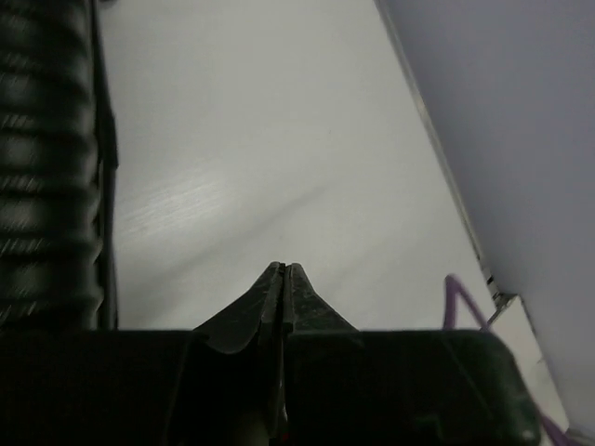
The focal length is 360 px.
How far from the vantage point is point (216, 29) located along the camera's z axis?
1.294 feet

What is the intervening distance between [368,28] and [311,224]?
318mm

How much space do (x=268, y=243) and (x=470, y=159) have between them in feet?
1.211

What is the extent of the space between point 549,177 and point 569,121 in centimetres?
7.9

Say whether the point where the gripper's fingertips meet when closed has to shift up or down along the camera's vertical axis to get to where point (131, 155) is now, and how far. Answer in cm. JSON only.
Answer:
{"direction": "up", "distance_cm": 8.3}

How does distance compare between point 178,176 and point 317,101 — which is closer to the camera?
point 178,176

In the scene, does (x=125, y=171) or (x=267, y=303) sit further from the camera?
(x=125, y=171)

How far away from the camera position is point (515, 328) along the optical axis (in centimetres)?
60.4

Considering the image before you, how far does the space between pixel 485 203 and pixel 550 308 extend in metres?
0.199

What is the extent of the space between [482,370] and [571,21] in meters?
0.544

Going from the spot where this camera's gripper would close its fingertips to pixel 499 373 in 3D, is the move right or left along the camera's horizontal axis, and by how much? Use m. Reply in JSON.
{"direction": "right", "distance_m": 0.023}

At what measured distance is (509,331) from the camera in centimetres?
59.3

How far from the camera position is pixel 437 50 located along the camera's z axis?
0.532 metres

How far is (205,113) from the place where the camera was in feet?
1.231

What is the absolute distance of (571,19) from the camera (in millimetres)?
412

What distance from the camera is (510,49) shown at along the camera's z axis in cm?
46.5

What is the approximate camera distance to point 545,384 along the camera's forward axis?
0.626 metres

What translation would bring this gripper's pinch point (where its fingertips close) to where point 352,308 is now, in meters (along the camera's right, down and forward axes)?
(0.071, 0.082, 0.291)

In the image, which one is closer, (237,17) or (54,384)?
(54,384)

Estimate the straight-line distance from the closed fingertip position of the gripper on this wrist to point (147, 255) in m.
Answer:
0.221

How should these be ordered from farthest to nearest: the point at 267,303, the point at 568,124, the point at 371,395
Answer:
the point at 568,124
the point at 267,303
the point at 371,395

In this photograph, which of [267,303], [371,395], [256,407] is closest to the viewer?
[371,395]

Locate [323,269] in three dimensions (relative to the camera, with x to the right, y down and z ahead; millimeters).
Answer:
(29, 49, 427)

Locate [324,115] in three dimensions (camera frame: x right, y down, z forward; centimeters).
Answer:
(3.2, -14.3, 45.9)

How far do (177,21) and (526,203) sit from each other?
52.1cm

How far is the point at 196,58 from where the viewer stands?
0.378 metres

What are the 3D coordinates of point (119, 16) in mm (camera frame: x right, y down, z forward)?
(-171, -201, 341)
